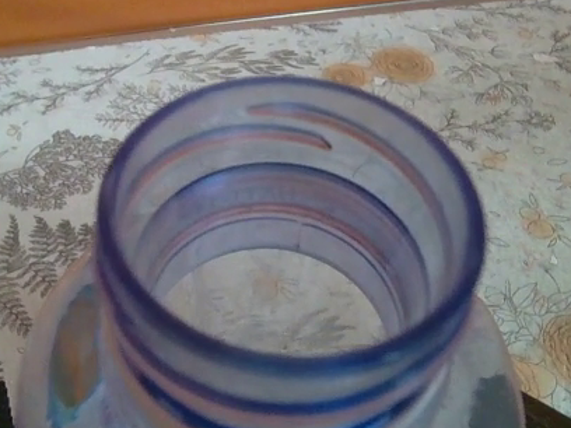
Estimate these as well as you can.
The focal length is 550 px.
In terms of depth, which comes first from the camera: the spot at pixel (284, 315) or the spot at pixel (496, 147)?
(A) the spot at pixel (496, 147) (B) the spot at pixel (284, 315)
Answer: B
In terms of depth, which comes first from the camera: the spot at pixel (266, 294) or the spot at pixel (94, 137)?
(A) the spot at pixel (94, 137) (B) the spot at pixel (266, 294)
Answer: B
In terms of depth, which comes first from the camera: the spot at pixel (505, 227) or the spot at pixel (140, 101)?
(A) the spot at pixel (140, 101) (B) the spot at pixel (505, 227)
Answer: B
